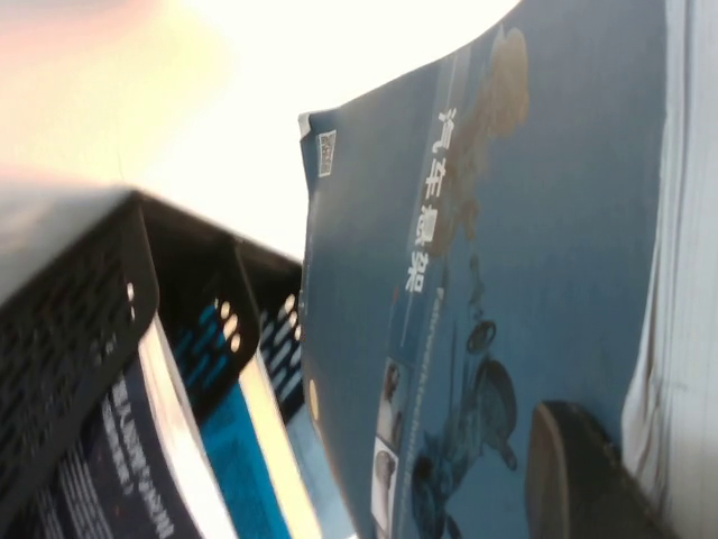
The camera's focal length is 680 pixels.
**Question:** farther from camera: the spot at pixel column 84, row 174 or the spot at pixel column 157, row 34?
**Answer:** The spot at pixel column 84, row 174

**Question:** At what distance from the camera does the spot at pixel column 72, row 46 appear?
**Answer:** 33.3 cm

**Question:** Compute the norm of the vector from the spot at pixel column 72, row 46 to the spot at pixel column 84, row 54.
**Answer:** 0.8 cm

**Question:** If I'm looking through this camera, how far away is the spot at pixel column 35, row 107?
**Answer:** 35.3 cm

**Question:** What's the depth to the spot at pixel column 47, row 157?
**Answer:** 38.5 cm

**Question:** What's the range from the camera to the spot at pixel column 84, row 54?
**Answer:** 33.9 cm

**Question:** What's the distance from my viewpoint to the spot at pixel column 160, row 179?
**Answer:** 43.5 cm

